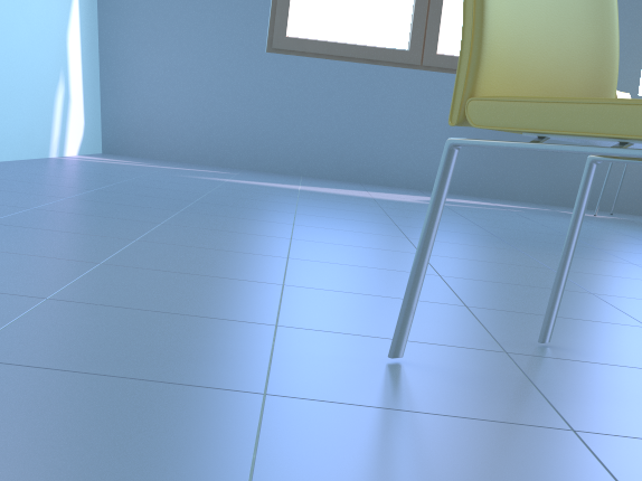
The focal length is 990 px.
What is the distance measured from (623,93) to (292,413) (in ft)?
16.1

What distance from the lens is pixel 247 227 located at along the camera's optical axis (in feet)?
9.28

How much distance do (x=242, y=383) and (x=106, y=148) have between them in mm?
4947

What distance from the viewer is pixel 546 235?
378 cm

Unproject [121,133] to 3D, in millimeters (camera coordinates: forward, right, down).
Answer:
(5911, -1201, -642)

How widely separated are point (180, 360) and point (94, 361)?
110mm

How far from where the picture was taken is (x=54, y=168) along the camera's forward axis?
4238 mm

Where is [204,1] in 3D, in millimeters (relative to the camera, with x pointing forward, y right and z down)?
(5824, -695, -1420)

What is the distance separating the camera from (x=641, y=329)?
74.6 inches

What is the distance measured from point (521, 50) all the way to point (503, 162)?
4.67 m

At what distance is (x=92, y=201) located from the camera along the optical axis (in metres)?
3.03

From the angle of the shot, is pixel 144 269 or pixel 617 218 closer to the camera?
pixel 144 269

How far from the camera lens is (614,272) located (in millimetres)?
2803

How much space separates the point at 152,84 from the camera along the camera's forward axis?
5876mm

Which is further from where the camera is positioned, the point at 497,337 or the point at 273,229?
the point at 273,229

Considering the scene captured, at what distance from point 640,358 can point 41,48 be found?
3.66 meters

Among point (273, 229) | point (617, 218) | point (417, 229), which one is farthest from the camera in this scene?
point (617, 218)

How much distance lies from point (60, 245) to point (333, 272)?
0.58 metres

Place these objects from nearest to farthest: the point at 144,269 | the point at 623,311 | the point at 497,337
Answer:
the point at 497,337, the point at 144,269, the point at 623,311

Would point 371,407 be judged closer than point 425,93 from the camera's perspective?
Yes

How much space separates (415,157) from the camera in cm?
594

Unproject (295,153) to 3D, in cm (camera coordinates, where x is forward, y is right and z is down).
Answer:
(594, -15, -52)

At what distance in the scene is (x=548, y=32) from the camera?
141 centimetres
